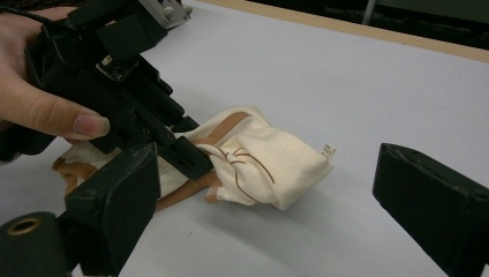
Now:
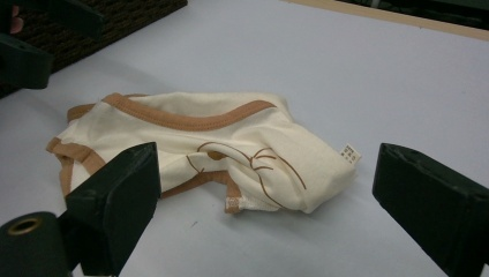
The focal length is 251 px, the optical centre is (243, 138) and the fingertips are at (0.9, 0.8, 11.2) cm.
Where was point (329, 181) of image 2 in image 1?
[299, 174]
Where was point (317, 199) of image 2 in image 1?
[287, 192]
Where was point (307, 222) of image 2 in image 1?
[284, 219]
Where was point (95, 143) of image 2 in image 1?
[97, 161]
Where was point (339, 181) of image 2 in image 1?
[311, 174]
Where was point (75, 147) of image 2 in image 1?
[78, 165]
